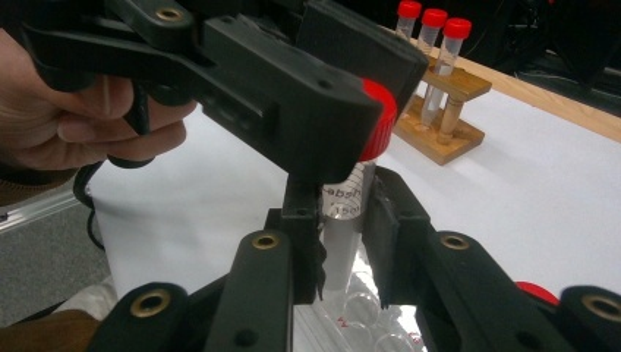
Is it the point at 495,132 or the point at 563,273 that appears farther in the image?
the point at 495,132

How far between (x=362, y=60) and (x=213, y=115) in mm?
39

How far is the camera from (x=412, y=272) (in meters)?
0.092

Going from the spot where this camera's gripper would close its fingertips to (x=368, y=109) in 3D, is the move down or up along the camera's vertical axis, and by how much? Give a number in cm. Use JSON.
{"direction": "up", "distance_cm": 1.7}

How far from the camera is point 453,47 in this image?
11.09 inches

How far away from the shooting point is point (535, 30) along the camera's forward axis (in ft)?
5.284

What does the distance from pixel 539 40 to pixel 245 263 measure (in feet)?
7.142

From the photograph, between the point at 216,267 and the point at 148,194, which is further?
the point at 148,194

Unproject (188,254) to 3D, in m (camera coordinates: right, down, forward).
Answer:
(-0.103, 0.066, 0.268)

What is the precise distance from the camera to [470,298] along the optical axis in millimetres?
66

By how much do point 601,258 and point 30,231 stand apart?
1487mm

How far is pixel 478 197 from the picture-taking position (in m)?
0.302

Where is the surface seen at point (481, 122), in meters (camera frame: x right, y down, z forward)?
(0.210, -0.066, 0.390)

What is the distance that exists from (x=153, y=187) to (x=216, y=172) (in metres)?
0.064

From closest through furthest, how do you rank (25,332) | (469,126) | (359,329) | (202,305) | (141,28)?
(141,28), (202,305), (359,329), (25,332), (469,126)

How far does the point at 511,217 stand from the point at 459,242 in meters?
0.245

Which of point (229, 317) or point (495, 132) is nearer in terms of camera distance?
point (229, 317)

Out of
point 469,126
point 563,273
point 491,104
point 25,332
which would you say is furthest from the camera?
point 491,104

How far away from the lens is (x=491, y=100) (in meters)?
0.425

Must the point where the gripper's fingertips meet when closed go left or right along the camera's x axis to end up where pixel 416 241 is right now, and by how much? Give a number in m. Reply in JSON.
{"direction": "right", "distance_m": 0.021}

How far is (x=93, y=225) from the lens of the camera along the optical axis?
3.633ft

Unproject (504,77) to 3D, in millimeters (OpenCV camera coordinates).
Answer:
(314, -160, 511)

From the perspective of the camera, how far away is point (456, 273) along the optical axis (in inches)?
2.88

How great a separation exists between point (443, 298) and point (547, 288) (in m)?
0.225

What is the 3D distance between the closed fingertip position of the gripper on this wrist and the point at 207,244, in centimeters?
19.7

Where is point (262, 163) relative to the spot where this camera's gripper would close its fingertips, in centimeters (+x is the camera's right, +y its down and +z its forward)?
(-6.0, -2.0, 23.5)

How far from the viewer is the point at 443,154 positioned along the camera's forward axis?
32.7 centimetres
